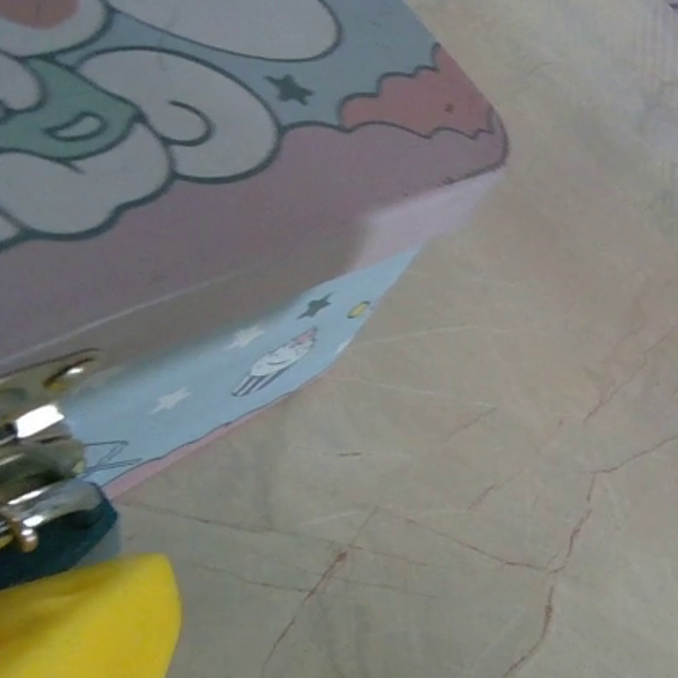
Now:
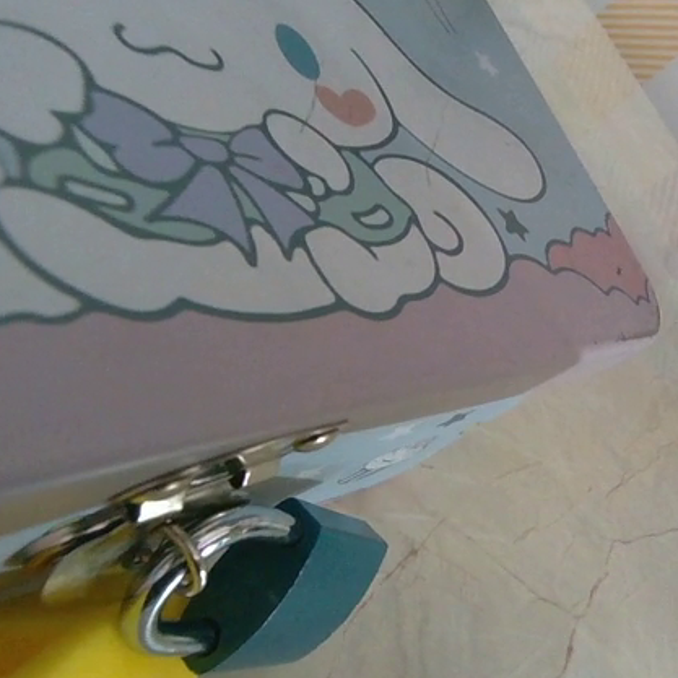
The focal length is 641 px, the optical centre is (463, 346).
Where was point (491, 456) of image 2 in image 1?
[431, 418]
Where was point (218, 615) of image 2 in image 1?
moved
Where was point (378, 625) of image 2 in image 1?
[304, 650]
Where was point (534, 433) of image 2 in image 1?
[483, 377]
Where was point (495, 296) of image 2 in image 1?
moved
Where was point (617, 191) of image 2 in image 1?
[570, 60]
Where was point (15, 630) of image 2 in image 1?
on the gripper
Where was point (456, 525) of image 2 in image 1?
[392, 511]
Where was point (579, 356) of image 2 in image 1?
moved
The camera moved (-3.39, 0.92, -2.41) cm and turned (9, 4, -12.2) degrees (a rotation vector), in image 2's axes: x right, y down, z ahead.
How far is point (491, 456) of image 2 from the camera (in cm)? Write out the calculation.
In image 1: (431, 418)
Lens distortion: small
With the camera's turn undone = (431, 418) rotated by (-9, -4, 12.2) degrees = (358, 509)
Disparity in x = 358 - 491 = -133 px
Pixels from centre = 358 - 463 = -105 px
Depth = (focal length × move right - pixels from centre × move ahead) / disparity = (641 × (-3.39) - (-105) × (-2.41)) / (-133) = (-2172.99 - 253.05) / (-133) = -2426.04 / (-133) = 18.2 cm
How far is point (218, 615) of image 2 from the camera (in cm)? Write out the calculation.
In image 1: it moved, so can't triangulate
Depth by eye ≈ 8.2 cm
